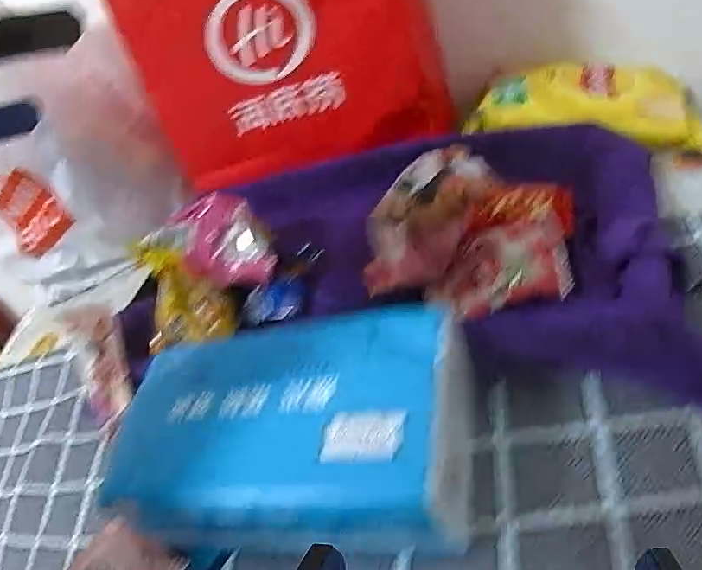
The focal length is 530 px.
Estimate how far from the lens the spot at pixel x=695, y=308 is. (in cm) 22 centimetres.
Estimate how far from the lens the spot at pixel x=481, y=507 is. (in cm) 19 centimetres.
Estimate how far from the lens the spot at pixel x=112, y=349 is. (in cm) 29 centimetres.
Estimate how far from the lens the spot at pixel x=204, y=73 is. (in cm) 40 centimetres.
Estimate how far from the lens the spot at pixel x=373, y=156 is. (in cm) 40 centimetres.
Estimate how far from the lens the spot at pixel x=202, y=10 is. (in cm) 36 centimetres.
